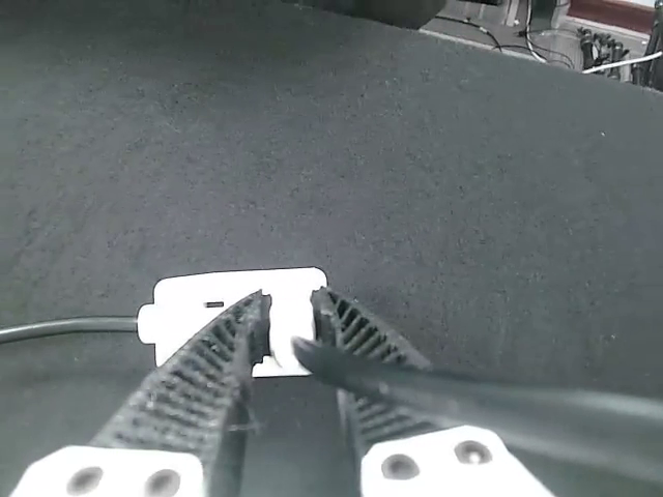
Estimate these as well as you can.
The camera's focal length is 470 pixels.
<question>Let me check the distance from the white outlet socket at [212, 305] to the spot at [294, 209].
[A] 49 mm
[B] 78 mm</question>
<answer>B</answer>
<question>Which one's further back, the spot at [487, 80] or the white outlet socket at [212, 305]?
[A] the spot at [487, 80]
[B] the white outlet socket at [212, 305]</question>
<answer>A</answer>
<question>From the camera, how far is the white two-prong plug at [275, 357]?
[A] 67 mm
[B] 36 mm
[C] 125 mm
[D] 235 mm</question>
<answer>C</answer>
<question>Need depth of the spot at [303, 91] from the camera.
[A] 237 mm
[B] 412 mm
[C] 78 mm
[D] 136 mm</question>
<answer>A</answer>
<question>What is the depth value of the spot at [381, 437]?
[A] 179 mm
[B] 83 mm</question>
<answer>B</answer>
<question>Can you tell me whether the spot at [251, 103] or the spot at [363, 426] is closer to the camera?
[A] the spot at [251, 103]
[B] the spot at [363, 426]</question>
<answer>B</answer>
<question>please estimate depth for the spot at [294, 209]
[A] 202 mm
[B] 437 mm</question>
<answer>A</answer>
